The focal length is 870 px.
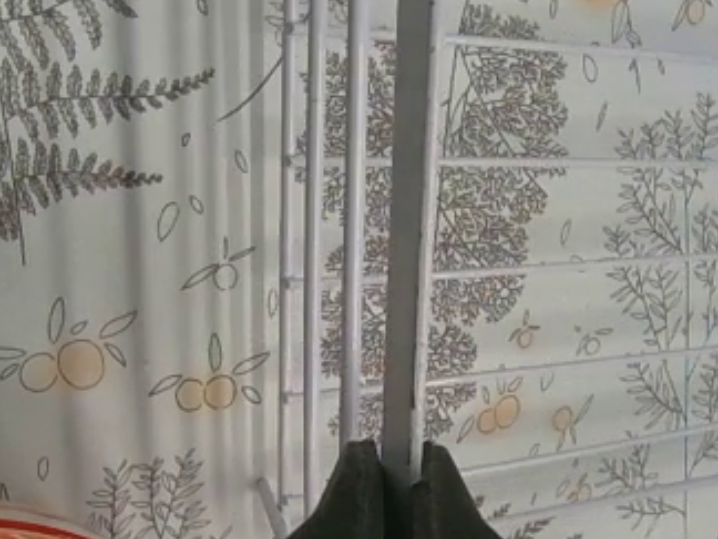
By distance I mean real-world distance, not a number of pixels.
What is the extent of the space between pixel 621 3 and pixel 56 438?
200mm

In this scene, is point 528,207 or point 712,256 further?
point 712,256

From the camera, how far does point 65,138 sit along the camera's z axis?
0.675ft

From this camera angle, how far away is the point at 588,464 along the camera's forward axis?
29.9cm

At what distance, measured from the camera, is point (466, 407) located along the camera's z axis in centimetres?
27.0

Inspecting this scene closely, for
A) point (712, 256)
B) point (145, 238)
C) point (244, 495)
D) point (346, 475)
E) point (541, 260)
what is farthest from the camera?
point (712, 256)

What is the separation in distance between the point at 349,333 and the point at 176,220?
0.057 metres

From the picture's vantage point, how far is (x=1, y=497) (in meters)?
0.216

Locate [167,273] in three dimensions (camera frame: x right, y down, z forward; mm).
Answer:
(-48, 2, 222)

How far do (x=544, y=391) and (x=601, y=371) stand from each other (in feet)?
0.080

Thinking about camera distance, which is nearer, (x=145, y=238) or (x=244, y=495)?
(x=145, y=238)

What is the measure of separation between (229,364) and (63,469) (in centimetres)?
4.9

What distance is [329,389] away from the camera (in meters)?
0.248

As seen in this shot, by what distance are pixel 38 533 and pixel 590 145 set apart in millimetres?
189

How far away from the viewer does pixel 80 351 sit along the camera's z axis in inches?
8.54

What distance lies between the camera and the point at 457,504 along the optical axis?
4.28 inches

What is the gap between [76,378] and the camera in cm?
21.8

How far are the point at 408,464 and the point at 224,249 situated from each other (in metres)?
0.118

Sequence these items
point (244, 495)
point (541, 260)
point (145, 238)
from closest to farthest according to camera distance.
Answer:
point (145, 238), point (244, 495), point (541, 260)

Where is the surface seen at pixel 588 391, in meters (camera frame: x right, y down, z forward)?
(0.078, 0.042, 0.291)

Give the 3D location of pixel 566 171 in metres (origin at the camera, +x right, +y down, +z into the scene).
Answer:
(0.064, -0.030, 0.267)

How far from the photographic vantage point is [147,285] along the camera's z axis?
0.724ft

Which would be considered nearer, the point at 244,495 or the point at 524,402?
the point at 244,495
